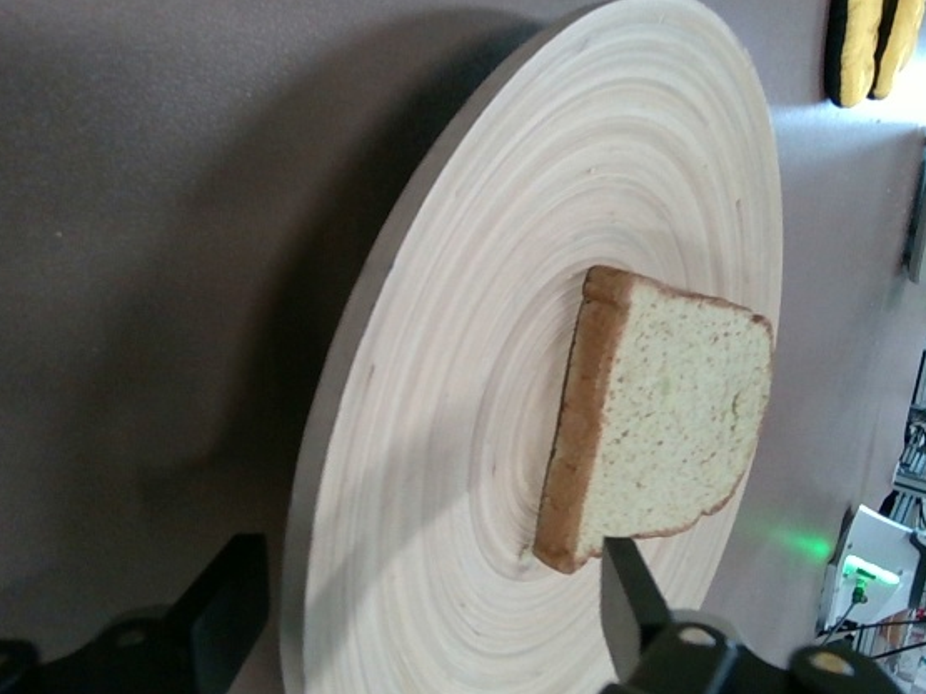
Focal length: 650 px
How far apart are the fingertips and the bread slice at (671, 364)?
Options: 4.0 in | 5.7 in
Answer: 5.7 in
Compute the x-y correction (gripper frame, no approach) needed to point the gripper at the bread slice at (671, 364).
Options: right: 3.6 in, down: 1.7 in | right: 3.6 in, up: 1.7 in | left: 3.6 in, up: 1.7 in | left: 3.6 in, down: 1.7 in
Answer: right: 3.6 in, up: 1.7 in
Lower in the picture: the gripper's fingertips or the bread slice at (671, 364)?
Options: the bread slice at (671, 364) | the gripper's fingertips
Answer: the gripper's fingertips
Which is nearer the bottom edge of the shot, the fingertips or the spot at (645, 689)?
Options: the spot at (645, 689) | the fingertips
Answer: the spot at (645, 689)
